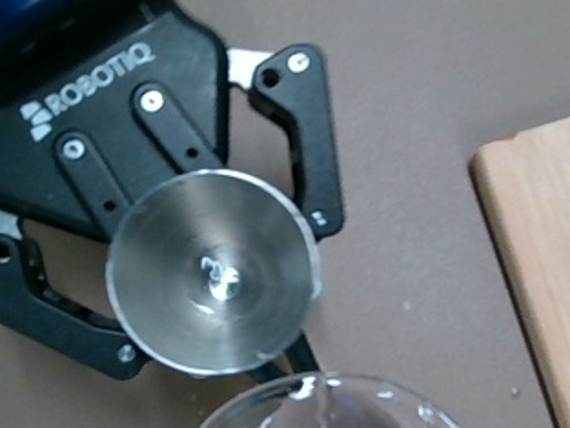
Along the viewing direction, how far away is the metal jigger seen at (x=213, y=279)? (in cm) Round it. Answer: 16 centimeters
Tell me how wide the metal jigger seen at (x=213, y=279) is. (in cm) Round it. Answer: 4 centimeters
